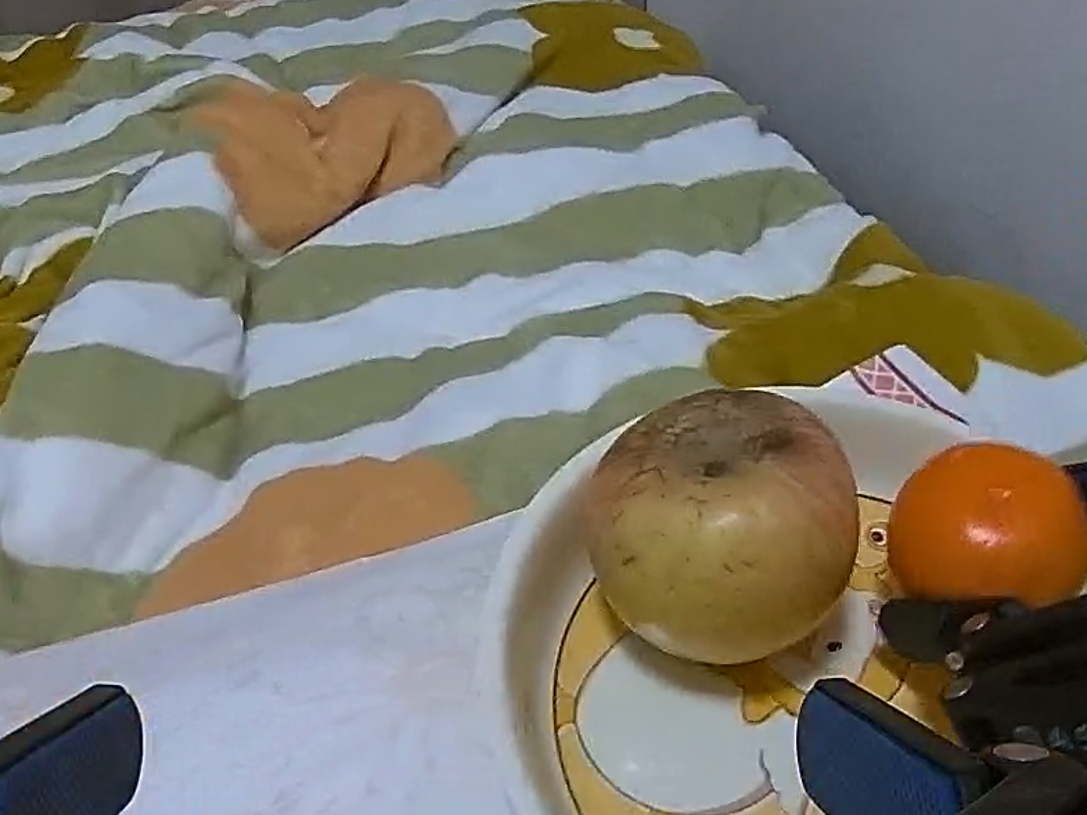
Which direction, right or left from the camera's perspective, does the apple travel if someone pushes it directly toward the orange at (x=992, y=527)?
right

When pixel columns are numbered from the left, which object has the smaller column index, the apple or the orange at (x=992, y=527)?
the apple

